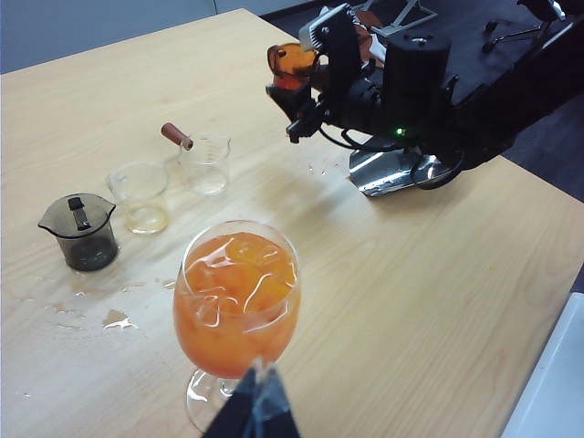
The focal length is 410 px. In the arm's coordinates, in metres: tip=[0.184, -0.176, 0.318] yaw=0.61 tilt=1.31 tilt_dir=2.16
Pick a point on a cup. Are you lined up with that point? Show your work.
Cup: pixel (139, 184)
Spot straight below the gripper: below the picture
Offset right in the picture ~ -0.165 m
Offset up in the picture ~ 0.335 m
Picture right, in the arm's axes = (cos(yaw), sin(yaw)) = (cos(0.61), sin(0.61)) = (0.820, 0.573)
Picture up, in the arm's axes = (-sin(yaw), cos(yaw)) = (-0.573, 0.820)
Move = offset right * picture right + offset up * picture up = -0.165 * (0.820, 0.573) + 0.335 * (-0.573, 0.820) = (-0.327, 0.180) m
Goal = tip + move = (0.184, -0.176) + (-0.327, 0.180) = (-0.143, 0.004) m
Length of the move = sqrt((-0.327)**2 + 0.180**2) = 0.373 m
Lined up (within 0.02 m)? 0.373 >= 0.02, so no
